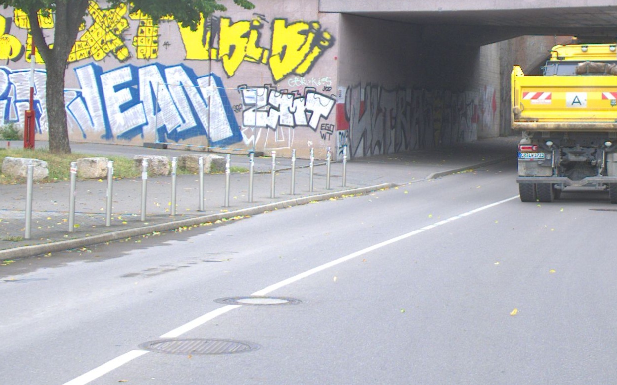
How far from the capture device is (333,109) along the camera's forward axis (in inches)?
2001

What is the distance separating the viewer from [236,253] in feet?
68.4

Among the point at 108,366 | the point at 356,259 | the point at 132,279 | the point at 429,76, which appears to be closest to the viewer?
the point at 108,366

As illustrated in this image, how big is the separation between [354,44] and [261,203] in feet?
67.7

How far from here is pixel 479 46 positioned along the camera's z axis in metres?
73.0

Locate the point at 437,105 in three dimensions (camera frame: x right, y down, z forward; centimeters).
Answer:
(486, -325, 6393)

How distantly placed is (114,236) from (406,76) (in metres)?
36.8

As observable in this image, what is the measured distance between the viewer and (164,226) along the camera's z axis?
2457cm

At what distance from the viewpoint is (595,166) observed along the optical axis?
33.6 meters

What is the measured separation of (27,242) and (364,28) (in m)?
32.2

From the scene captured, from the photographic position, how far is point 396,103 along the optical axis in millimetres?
56664

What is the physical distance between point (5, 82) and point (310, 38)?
10793 mm

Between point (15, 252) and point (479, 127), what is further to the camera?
point (479, 127)

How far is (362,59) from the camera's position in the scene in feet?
169

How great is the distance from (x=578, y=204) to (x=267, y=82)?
65.4ft

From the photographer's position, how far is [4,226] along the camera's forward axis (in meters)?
23.3

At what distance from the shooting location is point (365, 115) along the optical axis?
52.2 meters

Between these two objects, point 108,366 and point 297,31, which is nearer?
point 108,366

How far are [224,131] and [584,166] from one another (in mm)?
20234

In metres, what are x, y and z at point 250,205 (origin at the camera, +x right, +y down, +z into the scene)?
(-1.02, 0.23, 30.02)

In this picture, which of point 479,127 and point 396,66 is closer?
point 396,66

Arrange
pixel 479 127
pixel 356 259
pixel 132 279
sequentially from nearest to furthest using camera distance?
pixel 132 279 → pixel 356 259 → pixel 479 127

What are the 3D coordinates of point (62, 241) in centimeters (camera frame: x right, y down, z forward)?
(-298, 59, 2077)
